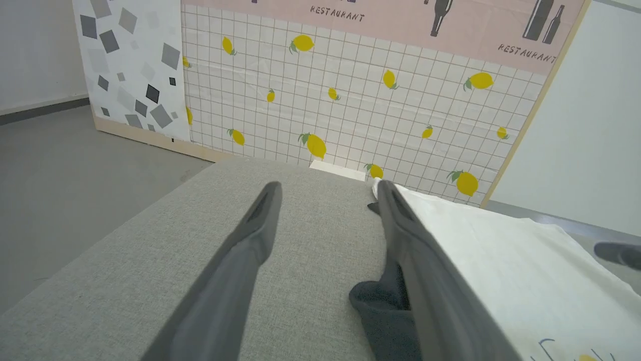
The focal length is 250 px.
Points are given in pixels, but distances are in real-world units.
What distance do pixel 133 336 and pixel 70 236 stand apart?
819mm

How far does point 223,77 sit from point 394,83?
65.4 centimetres

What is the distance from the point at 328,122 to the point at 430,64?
1.312 feet

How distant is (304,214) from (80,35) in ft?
4.403

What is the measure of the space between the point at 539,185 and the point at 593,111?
34.4cm

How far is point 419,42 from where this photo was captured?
0.782m

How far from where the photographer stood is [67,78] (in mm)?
1384

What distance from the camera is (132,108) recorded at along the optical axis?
3.739 feet

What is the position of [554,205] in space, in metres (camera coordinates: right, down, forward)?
(1.066, 0.156, 1.075)

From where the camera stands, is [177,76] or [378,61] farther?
[177,76]

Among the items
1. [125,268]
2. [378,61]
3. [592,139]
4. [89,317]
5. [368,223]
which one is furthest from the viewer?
[592,139]

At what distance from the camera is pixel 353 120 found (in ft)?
3.066

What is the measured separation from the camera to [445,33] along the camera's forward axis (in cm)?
75.5

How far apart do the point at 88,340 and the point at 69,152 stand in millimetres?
1352

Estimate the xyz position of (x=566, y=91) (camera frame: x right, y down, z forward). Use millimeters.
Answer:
(924, -297, 878)

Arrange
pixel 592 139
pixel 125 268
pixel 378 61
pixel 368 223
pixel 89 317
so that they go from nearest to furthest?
pixel 89 317, pixel 125 268, pixel 368 223, pixel 378 61, pixel 592 139

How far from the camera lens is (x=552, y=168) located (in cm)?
100.9

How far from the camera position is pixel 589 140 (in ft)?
3.048

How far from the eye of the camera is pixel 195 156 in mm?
1184

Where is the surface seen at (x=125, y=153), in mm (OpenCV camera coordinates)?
(-928, -85, 1155)

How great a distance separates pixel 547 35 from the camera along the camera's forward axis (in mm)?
699

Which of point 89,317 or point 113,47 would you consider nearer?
point 89,317

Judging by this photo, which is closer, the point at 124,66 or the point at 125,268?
the point at 125,268
